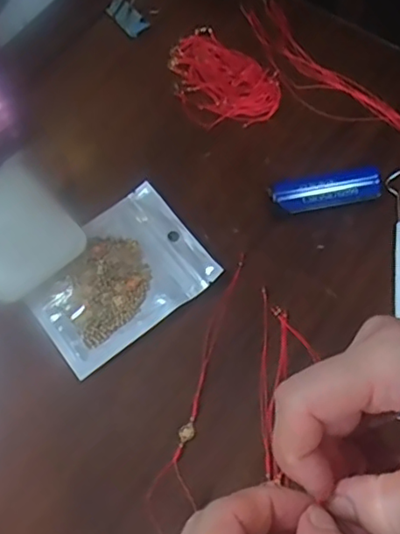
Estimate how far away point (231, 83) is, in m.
0.438
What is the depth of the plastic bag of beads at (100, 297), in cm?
38.1
